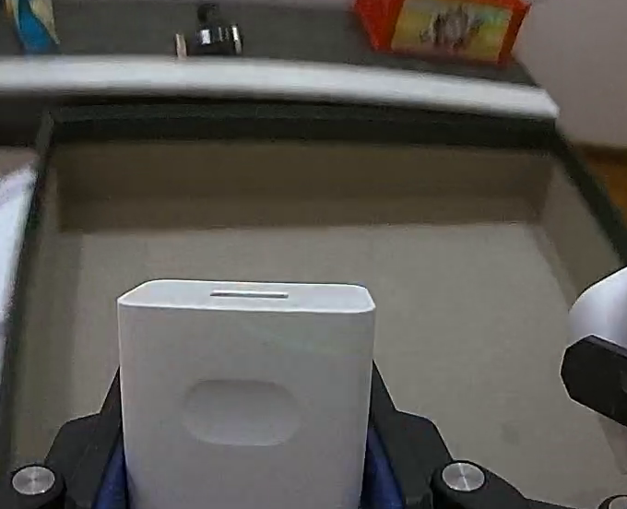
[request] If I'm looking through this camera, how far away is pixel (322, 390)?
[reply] about 8.4 cm
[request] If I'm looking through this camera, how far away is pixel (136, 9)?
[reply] about 104.6 cm
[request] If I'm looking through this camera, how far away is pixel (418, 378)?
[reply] about 24.1 cm
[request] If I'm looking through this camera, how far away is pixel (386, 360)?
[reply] about 24.5 cm
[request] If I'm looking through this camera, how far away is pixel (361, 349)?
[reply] about 8.5 cm
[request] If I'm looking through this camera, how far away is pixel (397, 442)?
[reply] about 8.9 cm
